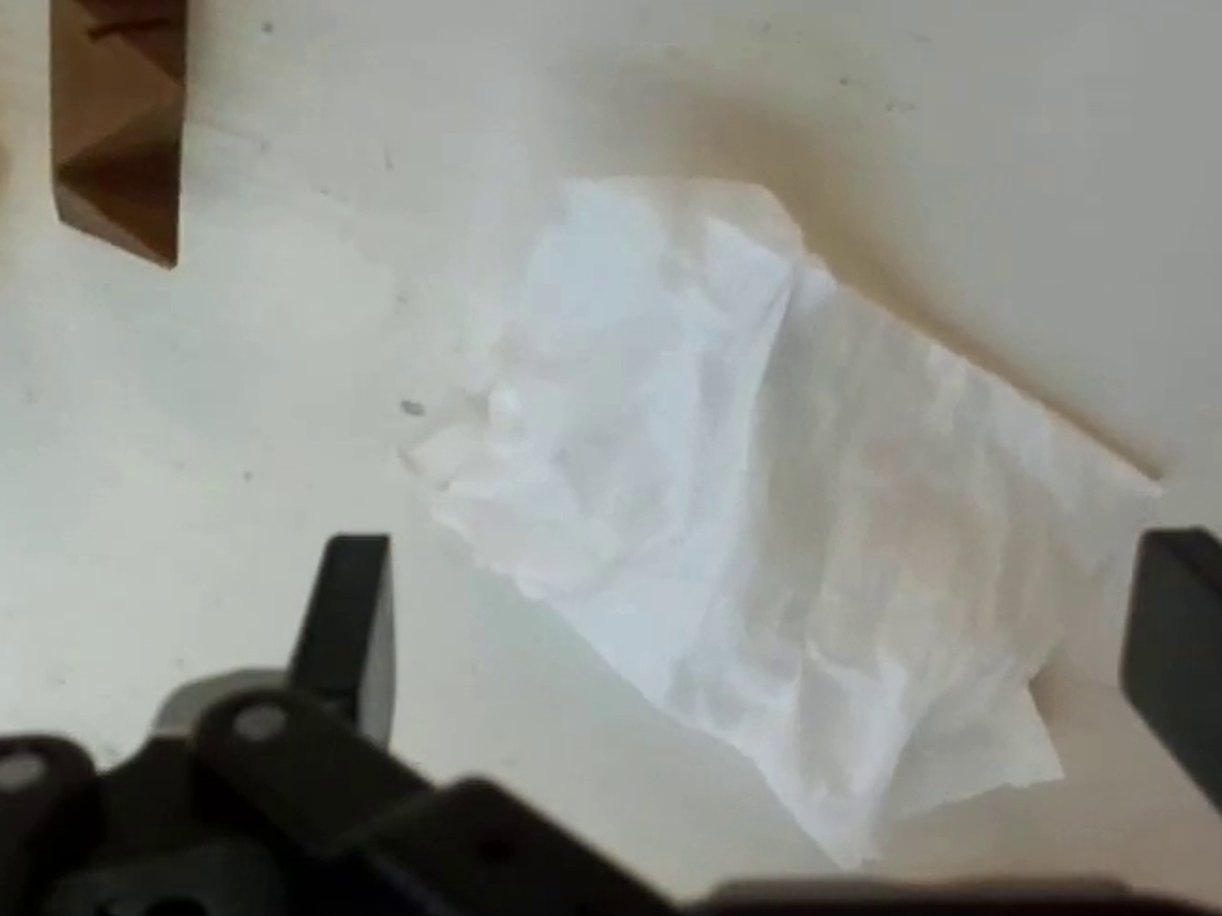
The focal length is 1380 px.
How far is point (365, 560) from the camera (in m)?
0.150
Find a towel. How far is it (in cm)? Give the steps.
Position in the image: (781, 503)
Edge pixels: (649, 700), (923, 332)
Apparent size = sqrt((923 - 649)^2 + (700 - 332)^2) = 459 px
Actual size ≈ 10.0 cm
Distance = focal length * actual size / apparent size = 1380 * 10.0 / 459 = 30.1 cm
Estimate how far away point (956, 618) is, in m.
0.319
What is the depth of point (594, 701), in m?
0.330
